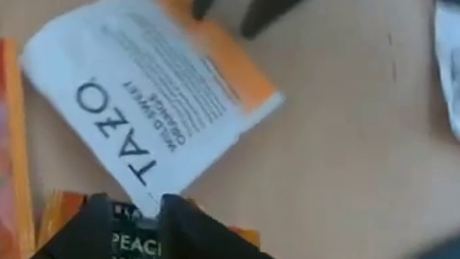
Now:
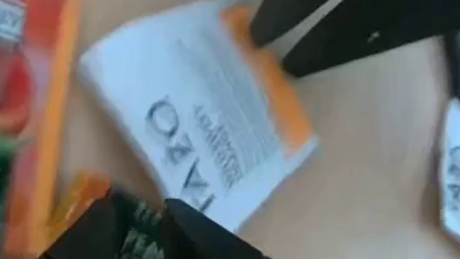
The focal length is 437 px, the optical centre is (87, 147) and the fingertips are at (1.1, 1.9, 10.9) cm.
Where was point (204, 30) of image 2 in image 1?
[132, 13]
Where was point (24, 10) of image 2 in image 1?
out of view
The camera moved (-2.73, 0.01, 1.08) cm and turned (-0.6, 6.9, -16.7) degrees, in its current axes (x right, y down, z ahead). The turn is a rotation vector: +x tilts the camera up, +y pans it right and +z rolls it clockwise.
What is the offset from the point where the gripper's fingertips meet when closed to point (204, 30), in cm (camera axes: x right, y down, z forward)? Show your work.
In image 1: (132, 13)
Lens distortion: small
Corrected for the turn = (132, 13) rotated by (0.6, -6.9, 16.7) degrees = (117, 20)
Parallax in x = 117 - 204 = -87 px
Pixels from centre = 117 - 87 = 30 px
Depth = (focal length * move right - pixels from centre * move ahead) / parallax = (437 * (-2.73) - 30 * 1.08) / (-87) = (-1193.01 - 32.4) / (-87) = -1225.41 / (-87) = 14.1 cm
Right of the camera = (x - centre x) * depth / focal length = (204 - 87) * 14.1 / 437 = 3.8 cm
Down from the camera = (y - centre y) * depth / focal length = (30 - 147) * 14.1 / 437 = -3.8 cm
Offset = (right, down, depth) - fingertips = (3.8, -3.8, 14.1) - (1.1, 1.9, 10.9) = (2.7, -5.7, 3.2) cm
Would closing now pinch that exact spot? no
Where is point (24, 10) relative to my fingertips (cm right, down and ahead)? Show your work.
In image 1: out of view, so can't triangulate
Estimated depth: about 12.1 cm
Right of the camera = (x - centre x) * depth / focal length = (24 - 87) * 12.1 / 437 = -1.7 cm
Down from the camera = (y - centre y) * depth / focal length = (10 - 147) * 12.1 / 437 = -3.8 cm
Offset = (right, down, depth) - fingertips = (-1.7, -3.8, 12.1) - (1.1, 1.9, 10.9) = (-2.8, -5.7, 1.2) cm
Would closing now pinch that exact spot? no
